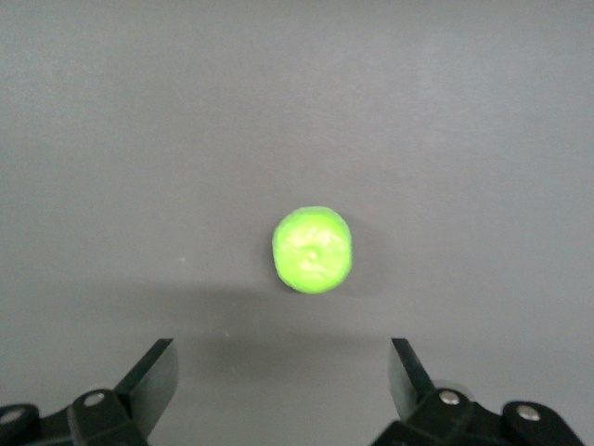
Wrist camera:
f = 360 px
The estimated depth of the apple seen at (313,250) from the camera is 27.5 centimeters.
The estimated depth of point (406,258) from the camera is 34.1 centimeters.
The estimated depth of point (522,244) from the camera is 33.7 centimeters.
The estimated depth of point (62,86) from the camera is 33.7 centimeters.
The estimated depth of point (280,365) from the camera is 35.2 centimeters.
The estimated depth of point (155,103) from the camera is 33.6 centimeters.
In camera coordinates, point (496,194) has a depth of 33.4 centimeters.
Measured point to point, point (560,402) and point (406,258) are 20.8 centimeters apart.
